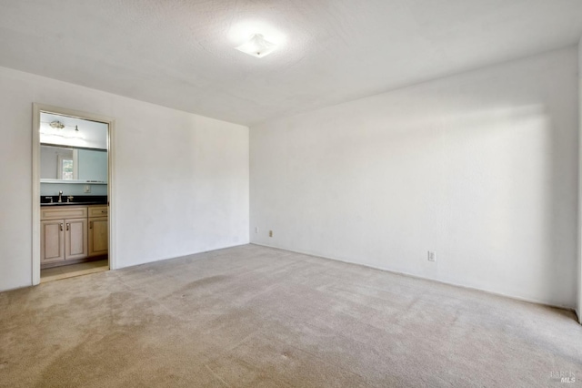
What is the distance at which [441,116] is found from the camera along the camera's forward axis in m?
3.25

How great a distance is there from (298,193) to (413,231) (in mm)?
2065

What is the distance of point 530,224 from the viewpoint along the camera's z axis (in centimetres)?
271

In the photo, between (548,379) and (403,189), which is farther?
(403,189)

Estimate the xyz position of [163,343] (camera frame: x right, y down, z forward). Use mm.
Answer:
(-930, 1089, 1907)

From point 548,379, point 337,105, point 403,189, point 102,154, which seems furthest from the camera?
point 102,154

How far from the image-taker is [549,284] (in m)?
2.61

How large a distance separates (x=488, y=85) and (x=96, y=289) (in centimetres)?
500

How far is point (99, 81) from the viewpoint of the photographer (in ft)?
10.8

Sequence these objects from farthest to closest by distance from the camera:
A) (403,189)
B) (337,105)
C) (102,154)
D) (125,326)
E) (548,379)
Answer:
(102,154) → (337,105) → (403,189) → (125,326) → (548,379)

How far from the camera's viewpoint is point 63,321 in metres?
2.25

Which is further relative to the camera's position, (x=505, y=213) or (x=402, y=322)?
(x=505, y=213)

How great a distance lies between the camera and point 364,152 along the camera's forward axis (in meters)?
3.95

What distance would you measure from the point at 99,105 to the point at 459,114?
4.69 metres

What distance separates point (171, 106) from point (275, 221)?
2728mm

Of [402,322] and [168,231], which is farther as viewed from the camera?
[168,231]

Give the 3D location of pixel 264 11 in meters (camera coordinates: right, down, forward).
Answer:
(-0.21, -1.40, 2.01)

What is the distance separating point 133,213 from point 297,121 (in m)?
3.11

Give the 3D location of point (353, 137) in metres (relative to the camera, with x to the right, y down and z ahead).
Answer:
(0.97, -0.88, 4.07)

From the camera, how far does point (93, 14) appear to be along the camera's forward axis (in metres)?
2.03

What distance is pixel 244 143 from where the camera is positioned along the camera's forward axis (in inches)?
220

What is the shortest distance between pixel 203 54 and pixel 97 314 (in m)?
2.66

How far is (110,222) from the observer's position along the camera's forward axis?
373 centimetres
